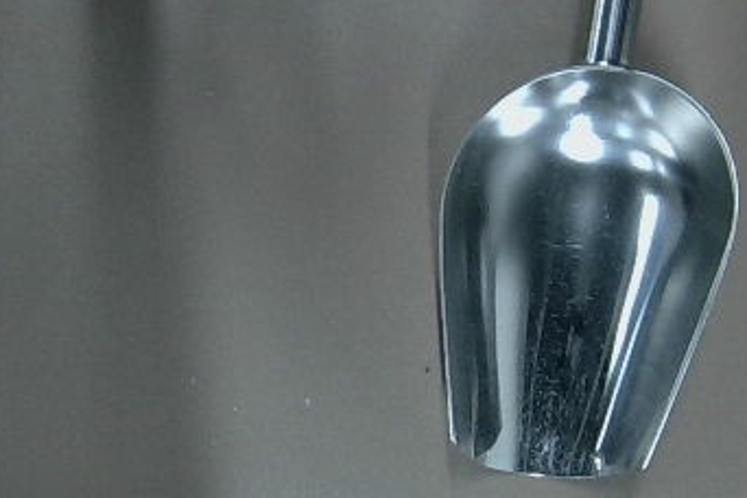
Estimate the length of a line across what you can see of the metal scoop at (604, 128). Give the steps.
Real span: about 7.8 cm
Edge pixels: (509, 94), (737, 176)
Span in pixels = sqrt((737 - 509)^2 + (176 - 94)^2) = 242 px
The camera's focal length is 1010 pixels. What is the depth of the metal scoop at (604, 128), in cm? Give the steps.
Depth = focal length * real span / span in pixels = 1010 * 7.8 / 242 = 32.6 cm
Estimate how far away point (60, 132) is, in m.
0.372
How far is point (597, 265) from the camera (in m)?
0.341
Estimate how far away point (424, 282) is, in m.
0.371
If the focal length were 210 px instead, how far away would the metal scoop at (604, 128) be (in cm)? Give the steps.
Depth = focal length * real span / span in pixels = 210 * 7.8 / 242 = 6.8 cm
